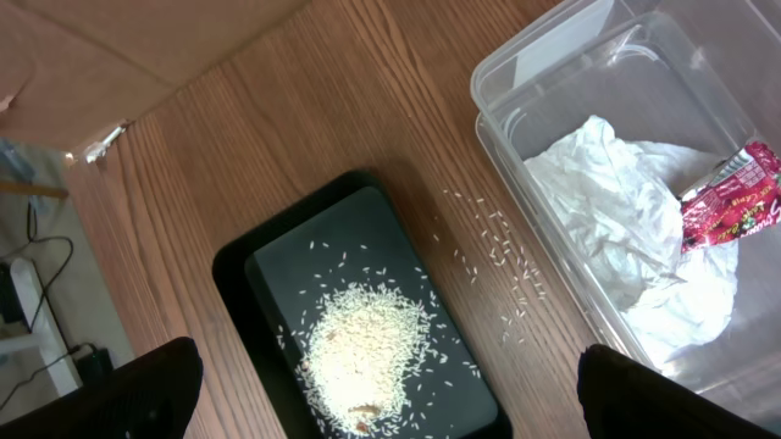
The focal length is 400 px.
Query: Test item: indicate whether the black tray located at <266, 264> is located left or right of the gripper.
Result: left
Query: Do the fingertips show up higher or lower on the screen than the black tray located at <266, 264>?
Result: lower
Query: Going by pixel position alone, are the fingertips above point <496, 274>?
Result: no
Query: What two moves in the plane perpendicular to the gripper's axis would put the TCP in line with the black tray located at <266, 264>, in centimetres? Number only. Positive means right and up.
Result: [-12.9, -14.8]
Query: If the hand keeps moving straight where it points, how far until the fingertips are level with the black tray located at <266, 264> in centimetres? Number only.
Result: 27.7
